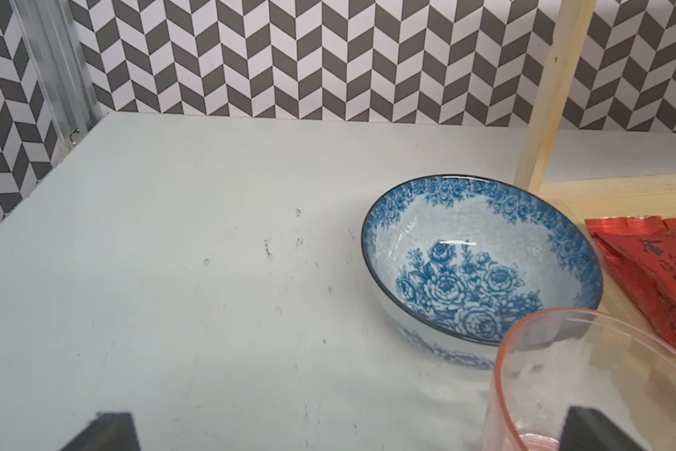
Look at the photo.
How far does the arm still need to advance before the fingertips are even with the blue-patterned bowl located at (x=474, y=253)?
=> 0.166 m
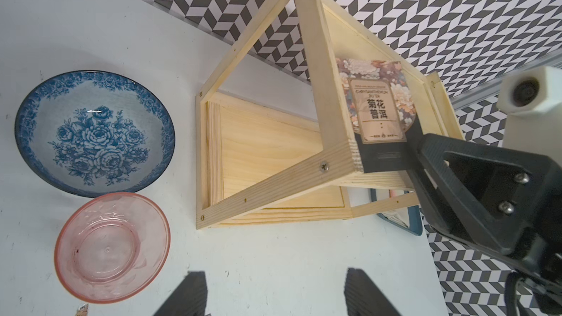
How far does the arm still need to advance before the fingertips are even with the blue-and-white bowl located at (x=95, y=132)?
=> 0.170 m
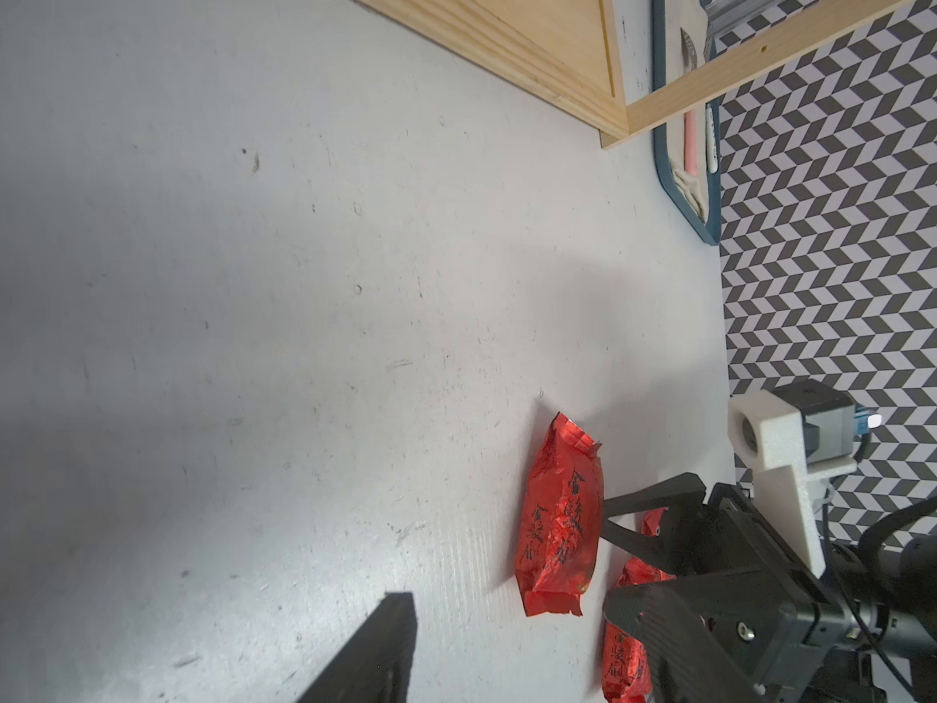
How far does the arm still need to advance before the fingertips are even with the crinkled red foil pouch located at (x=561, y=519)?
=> 0.098 m
